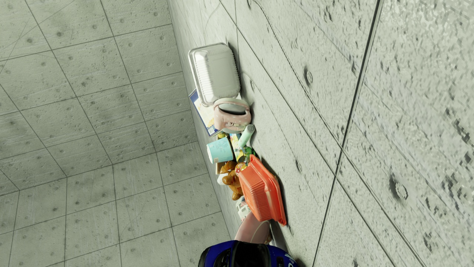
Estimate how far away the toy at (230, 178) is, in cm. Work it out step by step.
Endpoints: (228, 161), (235, 200)
Actual span ≈ 15.9 cm
Span in the image = √((235 - 228)² + (200 - 161)²) = 40 px
Focal length ≈ 340 px
Distance from the camera = focal length · actual span / span in the image = 340 · 15.9 / 40 = 135.2 cm
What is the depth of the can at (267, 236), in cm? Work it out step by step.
Endpoints: (265, 221), (265, 244)
Actual span ≈ 8.0 cm
Span in the image = 244 - 221 = 23 px
Distance from the camera = focal length · actual span / span in the image = 340 · 8.0 / 23 = 118.3 cm
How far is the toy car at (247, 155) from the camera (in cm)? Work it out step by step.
Endpoints: (246, 146), (247, 166)
Actual span ≈ 6.2 cm
Span in the image = √((247 - 246)² + (166 - 146)²) = 20 px
Distance from the camera = focal length · actual span / span in the image = 340 · 6.2 / 20 = 105.4 cm
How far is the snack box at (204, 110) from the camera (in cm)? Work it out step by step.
Endpoints: (194, 89), (217, 134)
Actual span ≈ 17.9 cm
Span in the image = √((217 - 194)² + (134 - 89)²) = 51 px
Distance from the camera = focal length · actual span / span in the image = 340 · 17.9 / 51 = 119.3 cm
